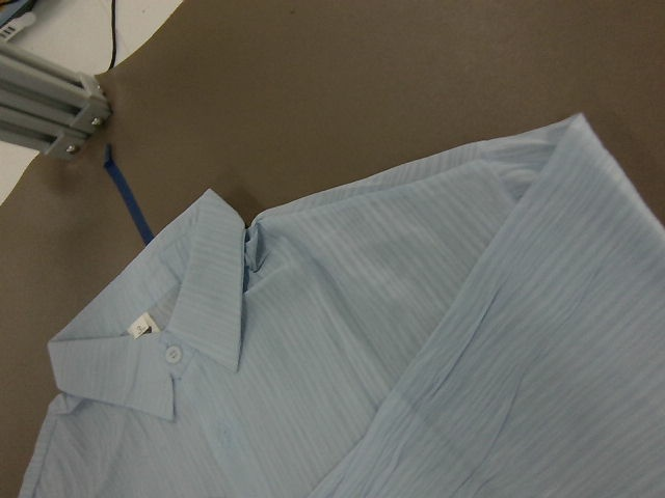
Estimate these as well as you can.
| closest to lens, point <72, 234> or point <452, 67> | Point <452, 67>. |
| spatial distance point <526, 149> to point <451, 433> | 162 mm. |
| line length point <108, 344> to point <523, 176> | 319 mm. |
